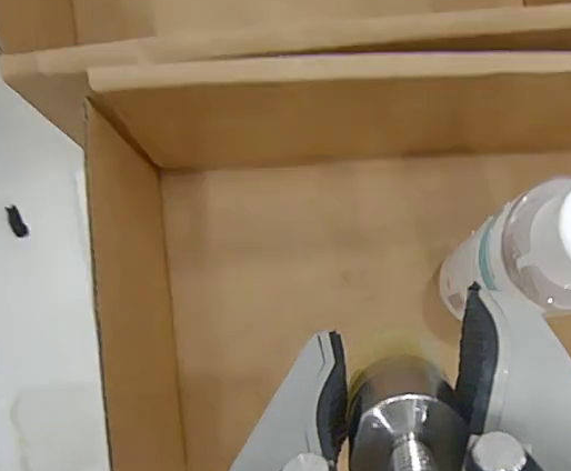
Need the camera-distance difference: pixel x=18, y=72 minus the metal stud at x=394, y=443.
[A] 98 mm [B] 163 mm
=> A
Answer this for the image: pixel x=26, y=143 closer to the camera than pixel x=204, y=453?
[A] No [B] Yes
=> A
How far away from the viewer does pixel x=433, y=207 sit?
[A] 237 mm [B] 117 mm [C] 478 mm
=> A
